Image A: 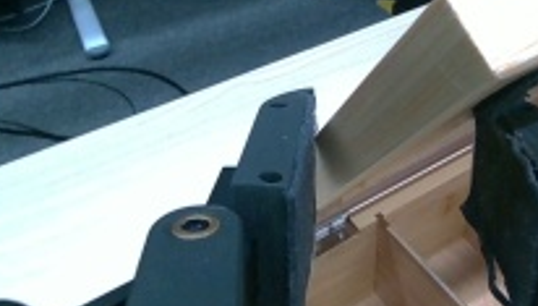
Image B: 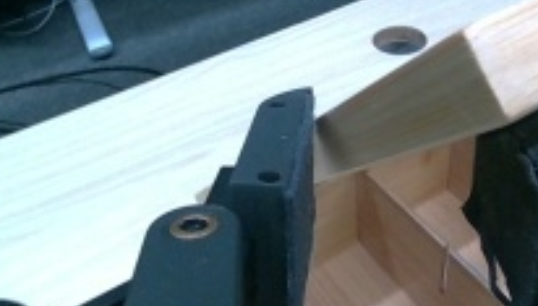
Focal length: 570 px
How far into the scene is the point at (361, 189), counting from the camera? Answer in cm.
30.0 cm
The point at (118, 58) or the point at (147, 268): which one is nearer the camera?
the point at (147, 268)
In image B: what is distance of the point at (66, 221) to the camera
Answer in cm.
39.7 cm
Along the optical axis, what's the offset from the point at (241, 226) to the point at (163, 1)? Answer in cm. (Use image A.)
189.1 cm
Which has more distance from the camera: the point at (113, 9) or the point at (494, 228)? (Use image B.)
the point at (113, 9)
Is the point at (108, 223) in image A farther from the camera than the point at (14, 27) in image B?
no
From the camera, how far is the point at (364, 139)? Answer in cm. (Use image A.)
10.4 cm
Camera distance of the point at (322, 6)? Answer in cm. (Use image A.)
186.3 cm
